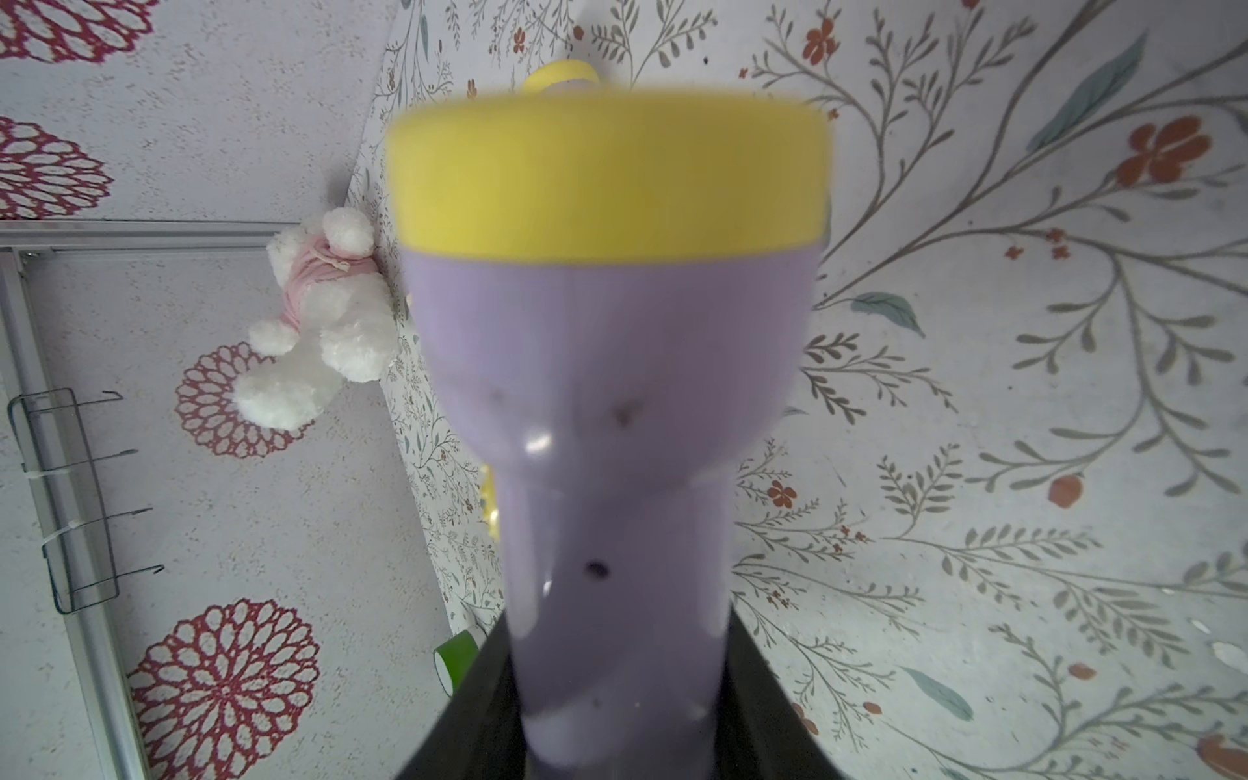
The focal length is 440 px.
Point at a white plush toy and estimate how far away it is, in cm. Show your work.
Location: (331, 337)
Opposite edges: (302, 426), (353, 209)
Apparent size = √((353 - 302)² + (426 - 209)²) = 223 px
Physical size ≈ 25.2 cm
Distance from the camera = focal length · physical size / apparent size = 440 · 25.2 / 223 = 49.7 cm
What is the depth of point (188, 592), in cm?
58.5
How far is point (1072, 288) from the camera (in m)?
0.133
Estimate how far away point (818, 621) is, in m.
0.220
